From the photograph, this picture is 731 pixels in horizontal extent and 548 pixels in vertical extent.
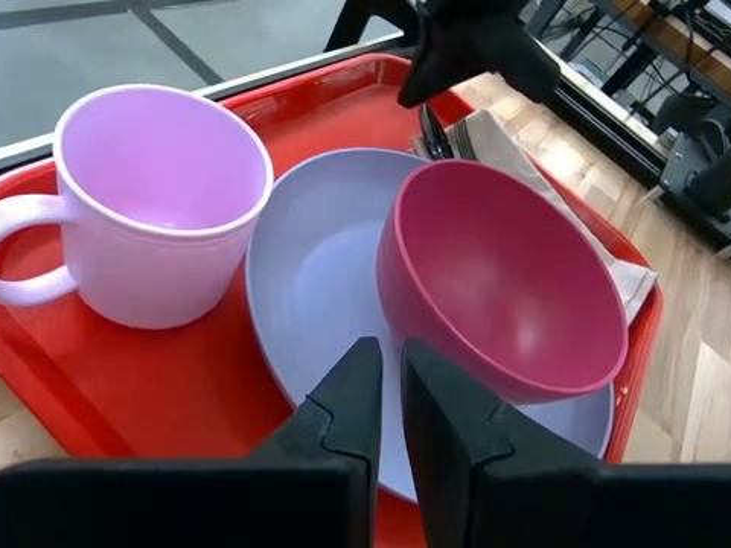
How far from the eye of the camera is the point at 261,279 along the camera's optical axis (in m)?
0.277

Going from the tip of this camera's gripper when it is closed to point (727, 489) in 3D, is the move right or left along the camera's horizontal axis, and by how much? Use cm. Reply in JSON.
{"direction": "right", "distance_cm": 1.9}

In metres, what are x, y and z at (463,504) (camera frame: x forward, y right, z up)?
(0.070, 0.014, -0.033)

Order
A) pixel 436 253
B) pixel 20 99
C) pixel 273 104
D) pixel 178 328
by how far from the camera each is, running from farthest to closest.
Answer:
pixel 20 99, pixel 273 104, pixel 436 253, pixel 178 328

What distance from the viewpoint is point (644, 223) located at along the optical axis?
566mm

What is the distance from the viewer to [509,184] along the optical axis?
0.317 meters

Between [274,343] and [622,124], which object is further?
[622,124]

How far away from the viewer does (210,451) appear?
0.763 ft

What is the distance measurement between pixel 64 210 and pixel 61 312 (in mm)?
78

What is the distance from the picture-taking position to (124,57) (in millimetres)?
1610

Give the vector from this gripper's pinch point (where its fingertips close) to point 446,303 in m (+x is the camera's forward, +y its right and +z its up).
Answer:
(0.215, 0.046, 0.001)

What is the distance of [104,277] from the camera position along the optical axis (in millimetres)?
208

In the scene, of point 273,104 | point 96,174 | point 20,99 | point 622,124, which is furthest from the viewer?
point 20,99

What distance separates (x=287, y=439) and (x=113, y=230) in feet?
0.493

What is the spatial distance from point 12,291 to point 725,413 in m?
0.519

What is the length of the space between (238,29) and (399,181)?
1.929m

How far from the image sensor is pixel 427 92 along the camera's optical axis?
41.5cm

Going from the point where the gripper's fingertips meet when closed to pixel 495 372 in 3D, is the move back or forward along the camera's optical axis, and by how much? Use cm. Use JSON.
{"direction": "forward", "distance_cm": 11.3}

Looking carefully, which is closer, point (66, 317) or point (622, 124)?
point (66, 317)

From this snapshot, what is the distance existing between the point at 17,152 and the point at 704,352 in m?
0.563

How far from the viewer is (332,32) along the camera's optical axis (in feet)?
1.860

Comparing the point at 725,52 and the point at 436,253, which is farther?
the point at 725,52

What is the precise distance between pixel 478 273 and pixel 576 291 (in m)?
0.061

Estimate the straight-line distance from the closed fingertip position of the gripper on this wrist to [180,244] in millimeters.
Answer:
116

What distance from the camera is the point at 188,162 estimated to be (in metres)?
0.247

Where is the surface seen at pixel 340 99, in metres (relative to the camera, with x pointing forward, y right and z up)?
(0.449, -0.023, 0.158)

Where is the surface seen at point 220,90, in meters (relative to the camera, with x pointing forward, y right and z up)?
(0.363, -0.108, 0.136)
